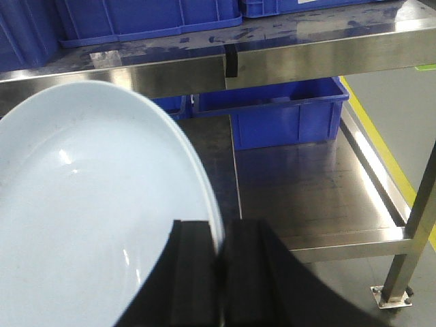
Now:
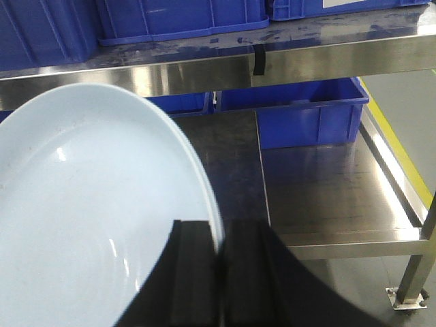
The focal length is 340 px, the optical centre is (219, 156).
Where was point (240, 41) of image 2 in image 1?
[211, 40]
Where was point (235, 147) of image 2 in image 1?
[208, 156]
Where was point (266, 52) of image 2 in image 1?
[238, 53]
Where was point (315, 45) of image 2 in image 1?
[291, 44]
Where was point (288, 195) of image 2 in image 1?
[270, 197]
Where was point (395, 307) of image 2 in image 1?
[380, 306]
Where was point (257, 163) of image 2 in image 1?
[232, 173]
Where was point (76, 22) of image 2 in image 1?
[32, 23]
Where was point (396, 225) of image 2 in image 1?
[379, 224]
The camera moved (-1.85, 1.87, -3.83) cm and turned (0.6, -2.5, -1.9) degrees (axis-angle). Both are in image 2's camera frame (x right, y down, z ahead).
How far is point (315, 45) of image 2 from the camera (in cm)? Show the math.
Same point in image 1: (291, 44)
Lens distortion: small
Without the rotation = (291, 44) rotated by (-0.6, 2.5, 1.9) degrees = (310, 49)
Parallax in x = 310 - 315 = -5 px, too small to triangulate
Estimated depth ~ 54.4 cm
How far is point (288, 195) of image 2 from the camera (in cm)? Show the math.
Same point in image 1: (270, 197)
Lens distortion: small
Without the rotation = (270, 197) rotated by (-0.6, 2.5, 1.9) degrees = (284, 203)
Parallax in y = 203 - 195 = 8 px, too small to triangulate
Estimated depth ~ 104.4 cm
